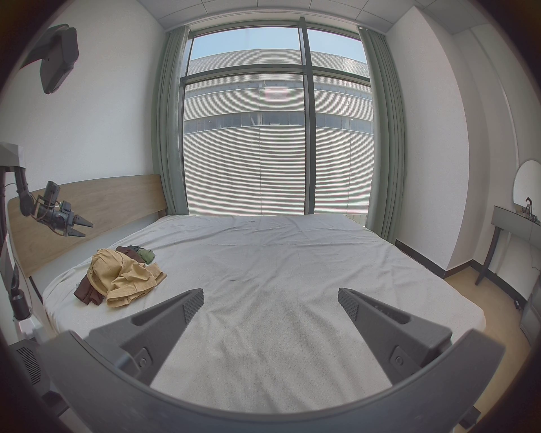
### From this vantage point, how far off is the spot at pixel [305, 168]? In centimeters, please. Tell me briefly.
150.1 centimeters.

### Which sits further from the lens, the spot at pixel [265, 84] or the spot at pixel [267, 279]? Answer in a sentence.
The spot at pixel [265, 84] is farther.

### How much distance lies between the spot at pixel [267, 279] and the spot at pixel [199, 234], point to point? In centimeters, please. Tell me briefly.
Straight line: 66.1 centimeters.

### i need the depth for the spot at pixel [335, 332]
In centimeters, please. Tell me briefly.
29.5 centimeters.

### Looking at this photo, what's the depth of the spot at pixel [275, 189]? In centimeters, please. Answer in a sentence.
The spot at pixel [275, 189] sits about 155.5 centimeters away.

### Let me check the distance from the spot at pixel [305, 168] to the spot at pixel [335, 332]. In centimeters, please. Answer in a sentence.
I'd say 146.7 centimeters.

